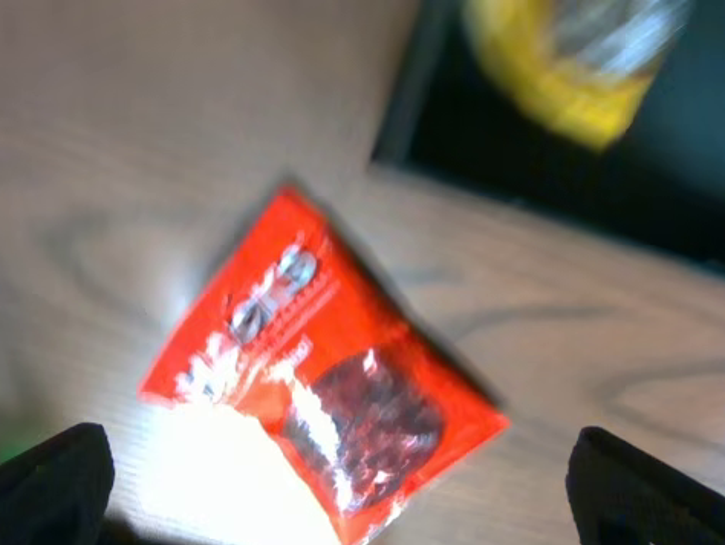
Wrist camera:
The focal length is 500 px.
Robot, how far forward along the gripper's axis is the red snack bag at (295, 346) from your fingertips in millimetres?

~122 millimeters

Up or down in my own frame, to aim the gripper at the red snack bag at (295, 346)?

down

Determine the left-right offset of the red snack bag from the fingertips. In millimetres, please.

18 millimeters to the left

